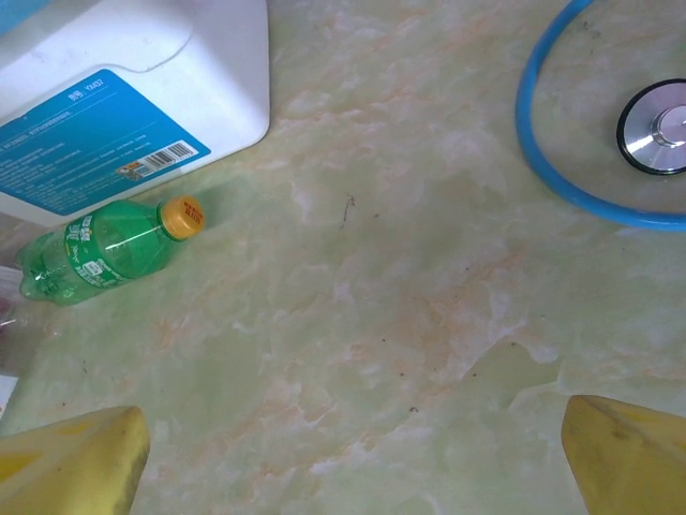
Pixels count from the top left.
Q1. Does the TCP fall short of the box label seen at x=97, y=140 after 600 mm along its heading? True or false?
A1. False

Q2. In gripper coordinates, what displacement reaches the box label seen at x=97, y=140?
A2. 189 mm left; 22 mm up; 250 mm forward

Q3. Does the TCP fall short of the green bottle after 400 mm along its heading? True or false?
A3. False

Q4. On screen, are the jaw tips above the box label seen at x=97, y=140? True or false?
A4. False

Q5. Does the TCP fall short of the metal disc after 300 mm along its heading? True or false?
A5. False

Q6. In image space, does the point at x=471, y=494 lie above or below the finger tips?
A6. Below

